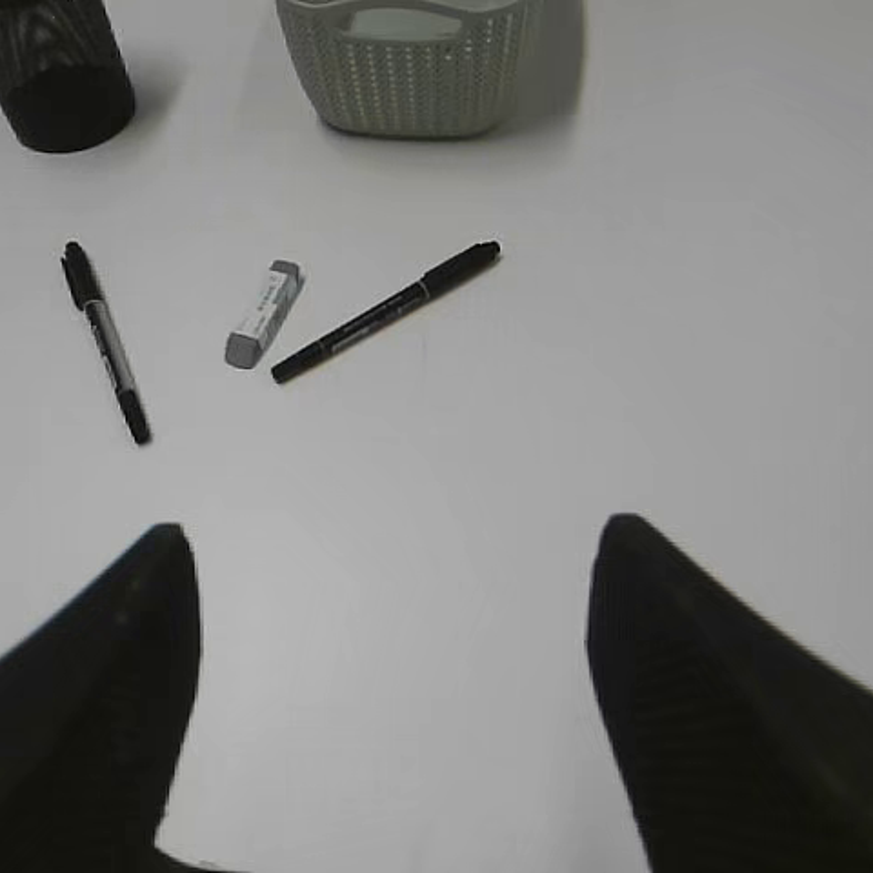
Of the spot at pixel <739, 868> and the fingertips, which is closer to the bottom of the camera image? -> The spot at pixel <739, 868>
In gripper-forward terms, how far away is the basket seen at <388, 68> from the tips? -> Roughly 40.7 cm
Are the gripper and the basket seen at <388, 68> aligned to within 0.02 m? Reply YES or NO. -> NO
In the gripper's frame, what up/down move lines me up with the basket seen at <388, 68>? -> Up 3.8 cm
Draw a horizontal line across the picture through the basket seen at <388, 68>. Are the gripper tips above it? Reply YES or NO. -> NO
